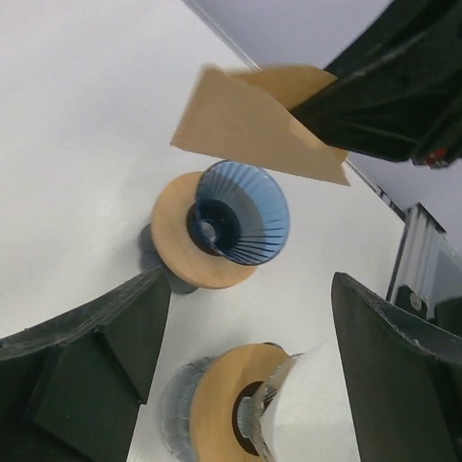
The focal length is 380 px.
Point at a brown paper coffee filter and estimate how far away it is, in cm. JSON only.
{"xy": [232, 120], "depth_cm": 15.8}
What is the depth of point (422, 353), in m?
0.07
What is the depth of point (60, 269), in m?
0.36
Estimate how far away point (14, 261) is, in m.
0.34
